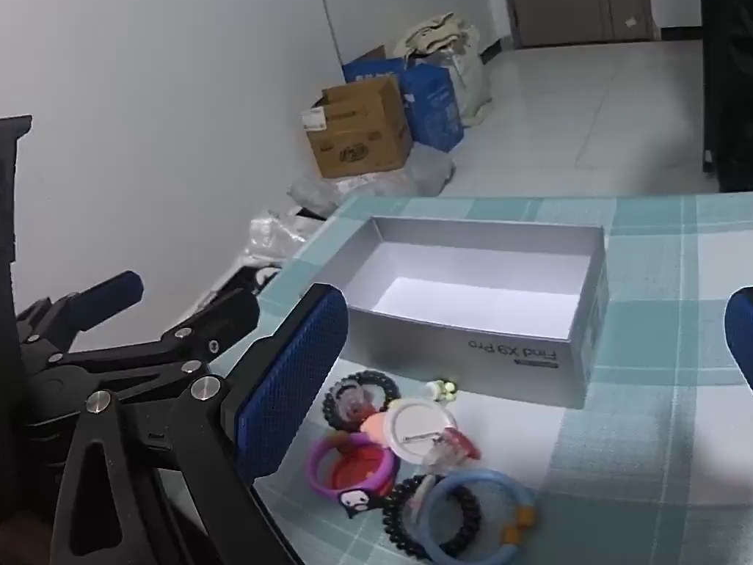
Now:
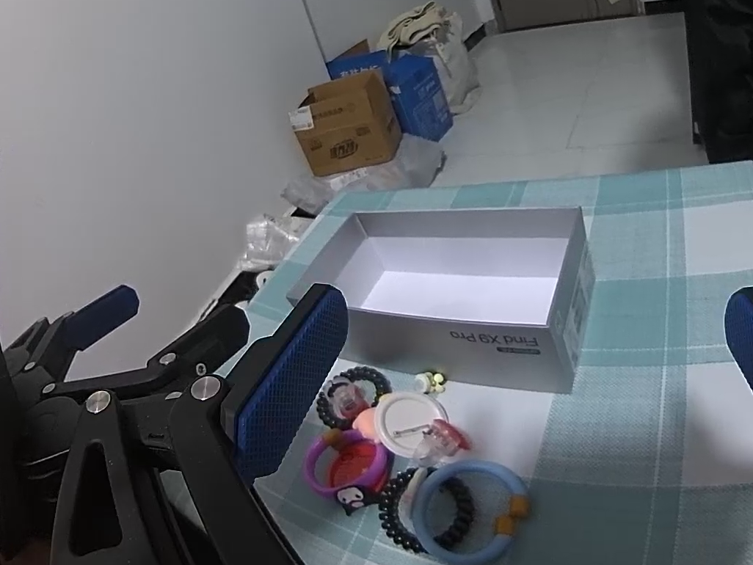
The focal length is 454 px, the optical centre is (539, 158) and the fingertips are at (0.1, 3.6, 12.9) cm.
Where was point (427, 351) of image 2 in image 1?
[440, 359]
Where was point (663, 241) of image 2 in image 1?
[676, 264]
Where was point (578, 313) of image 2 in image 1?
[594, 330]
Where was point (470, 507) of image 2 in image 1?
[476, 516]
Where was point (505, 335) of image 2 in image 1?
[524, 348]
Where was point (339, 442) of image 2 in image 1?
[344, 445]
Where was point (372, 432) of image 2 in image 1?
[381, 437]
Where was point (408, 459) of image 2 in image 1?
[416, 466]
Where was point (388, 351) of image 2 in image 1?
[399, 356]
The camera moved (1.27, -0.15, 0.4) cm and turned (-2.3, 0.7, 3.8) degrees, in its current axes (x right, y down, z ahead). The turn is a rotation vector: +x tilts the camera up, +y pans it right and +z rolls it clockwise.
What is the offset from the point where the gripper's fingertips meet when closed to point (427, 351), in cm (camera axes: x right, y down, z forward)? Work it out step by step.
Match in image 1: (440, 359)
Lens distortion: too large to triangulate
Depth ~ 24.1 cm
Right of the camera ~ -6.5 cm
Down from the camera ~ 11.3 cm
Offset = (right, down, depth) - fingertips = (-6.5, 11.3, 24.1) - (0.1, 3.6, 12.9) = (-6.6, 7.7, 11.2) cm
Would closing now pinch that exact spot? no
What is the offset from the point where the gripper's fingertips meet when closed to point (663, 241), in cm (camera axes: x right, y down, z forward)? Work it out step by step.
Match in image 1: (676, 264)
Lens distortion: too large to triangulate
Depth ~ 32.8 cm
Right of the camera ~ 9.3 cm
Down from the camera ~ 6.3 cm
Offset = (right, down, depth) - fingertips = (9.3, 6.3, 32.8) - (0.1, 3.6, 12.9) = (9.2, 2.7, 19.9) cm
Would closing now pinch that exact spot? no
